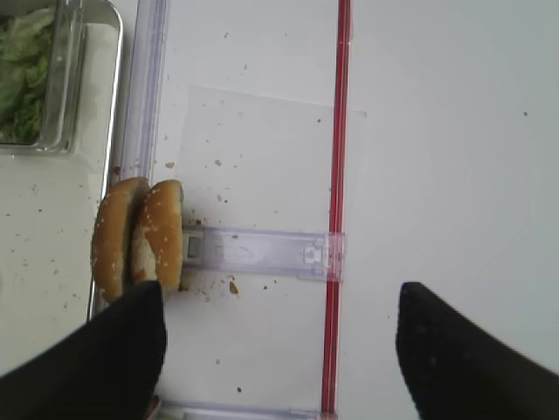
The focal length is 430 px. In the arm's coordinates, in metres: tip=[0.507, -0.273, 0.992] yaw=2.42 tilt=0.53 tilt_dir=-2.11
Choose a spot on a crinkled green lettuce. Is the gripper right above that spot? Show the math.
Crinkled green lettuce: pixel (26, 35)
Going straight down, the gripper lands at: (307, 276)
Error right in the image ≈ -0.232 m
Error up in the image ≈ 0.196 m
Image right, in the arm's axes = (cos(yaw), sin(yaw)) = (cos(2.42), sin(2.42)) = (-0.751, 0.661)
Image up, in the arm's axes = (-sin(yaw), cos(yaw)) = (-0.661, -0.751)
Move = error right × image right + error up × image up = -0.232 × (-0.751, 0.661) + 0.196 × (-0.661, -0.751) = (0.045, -0.301) m
Target = tip + move = (0.507, -0.273) + (0.045, -0.301) = (0.552, -0.574) m
Length of the move = √(0.045² + (-0.301)²) = 0.304 m
Lined up (within 0.02 m)? 0.304 ≥ 0.02, so no
